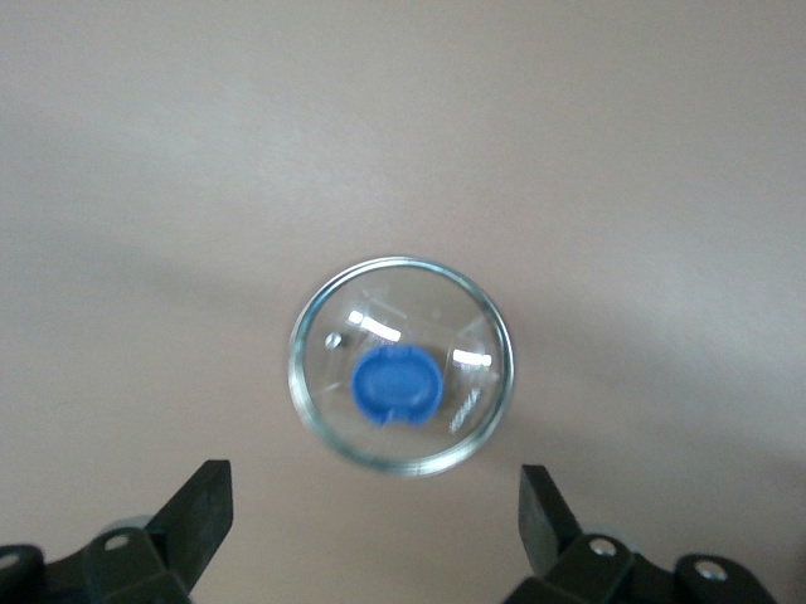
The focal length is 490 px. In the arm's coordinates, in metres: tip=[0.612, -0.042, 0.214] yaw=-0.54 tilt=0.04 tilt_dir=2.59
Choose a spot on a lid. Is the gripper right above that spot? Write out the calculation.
Lid: at (401, 370)
Where the gripper would land: (402, 379)
Offset right in the picture ≈ -0.001 m
Offset up in the picture ≈ 0.006 m
Picture right, in the arm's axes = (cos(yaw), sin(yaw)) = (cos(-0.54), sin(-0.54)) = (0.858, -0.514)
Picture up, in the arm's axes = (-sin(yaw), cos(yaw)) = (0.514, 0.858)
Move = offset right · picture right + offset up · picture up = -0.001 · (0.858, -0.514) + 0.006 · (0.514, 0.858) = (0.002, 0.006) m
New position = tip + move = (0.612, -0.042) + (0.002, 0.006) = (0.614, -0.036) m
Distance to move = √(0.002² + 0.006²) = 0.006 m
Lined up (within 0.02 m)? 0.006 < 0.02, so yes
